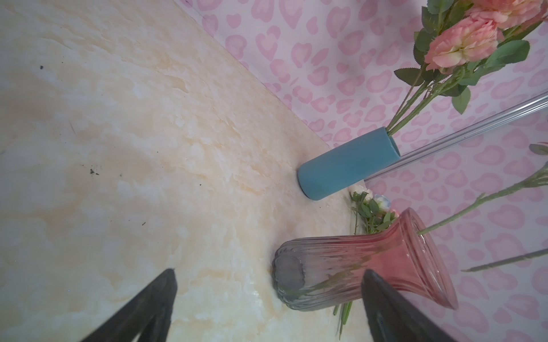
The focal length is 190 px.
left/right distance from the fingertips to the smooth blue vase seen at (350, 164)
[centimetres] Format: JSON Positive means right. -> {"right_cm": 18}
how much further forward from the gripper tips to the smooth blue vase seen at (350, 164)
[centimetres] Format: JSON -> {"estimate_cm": 31}
